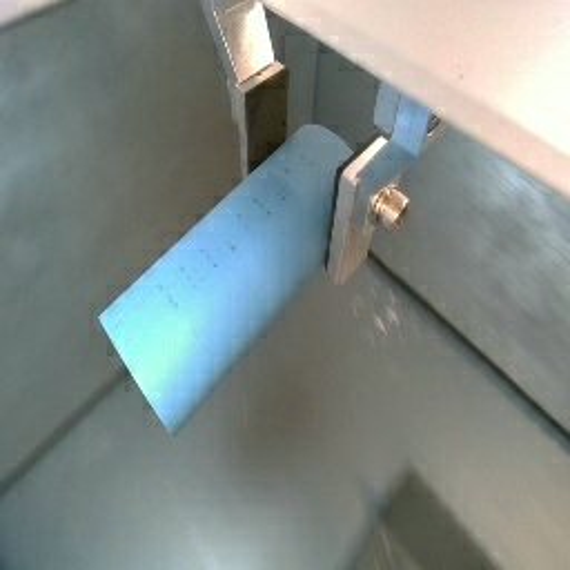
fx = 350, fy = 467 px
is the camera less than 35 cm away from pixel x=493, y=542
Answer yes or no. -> Yes
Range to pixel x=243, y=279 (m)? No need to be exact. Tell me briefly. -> The camera is separated from pixel x=243, y=279 by 0.13 m.
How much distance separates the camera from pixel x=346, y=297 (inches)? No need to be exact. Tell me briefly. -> The range from the camera to pixel x=346, y=297 is 14 in.
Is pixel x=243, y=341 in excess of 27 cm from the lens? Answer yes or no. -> No
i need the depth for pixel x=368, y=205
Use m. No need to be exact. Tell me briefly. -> The range from the camera to pixel x=368, y=205 is 0.12 m.
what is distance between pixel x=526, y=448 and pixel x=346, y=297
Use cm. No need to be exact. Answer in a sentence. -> The segment joining pixel x=526, y=448 and pixel x=346, y=297 has a length of 18 cm.
